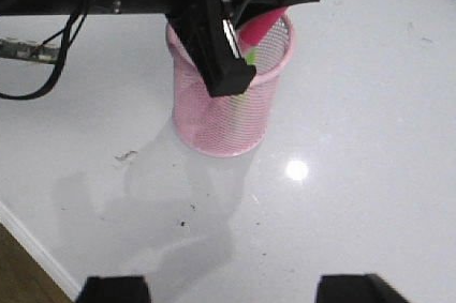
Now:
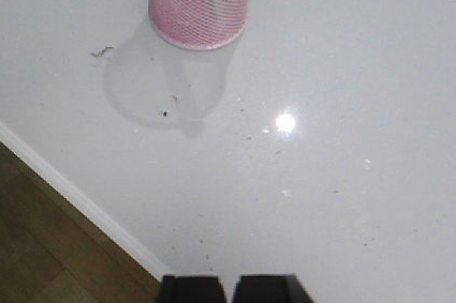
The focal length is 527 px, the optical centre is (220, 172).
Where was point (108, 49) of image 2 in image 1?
[132, 153]
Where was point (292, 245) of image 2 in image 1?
out of view
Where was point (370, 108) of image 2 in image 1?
[385, 226]
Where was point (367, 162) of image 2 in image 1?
hidden
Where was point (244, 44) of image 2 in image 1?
[262, 151]
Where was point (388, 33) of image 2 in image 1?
[406, 148]
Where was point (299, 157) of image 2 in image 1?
[312, 275]
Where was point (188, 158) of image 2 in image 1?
[201, 270]
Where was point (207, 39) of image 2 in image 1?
[227, 147]
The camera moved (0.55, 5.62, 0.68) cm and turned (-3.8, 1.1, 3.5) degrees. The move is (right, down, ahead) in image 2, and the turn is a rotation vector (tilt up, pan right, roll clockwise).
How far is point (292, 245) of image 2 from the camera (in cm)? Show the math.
Match in image 1: out of view, so can't triangulate
Estimated depth ~ 35.2 cm
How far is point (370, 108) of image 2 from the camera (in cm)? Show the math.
Match in image 1: (385, 226)
Lens distortion: small
With the camera's turn undone = (385, 226) rotated by (3.8, -1.1, -3.5) degrees = (375, 181)
Disparity in y = 181 - 108 = 73 px
Pixels from centre = 181 - 172 = 9 px
Depth = (focal length * move down - pixels from centre * move ahead) / disparity = (527 * 5.62 - 9 * 0.68) / 73 = (2961.74 - 6.12) / 73 = 2955.62 / 73 = 40.5 cm
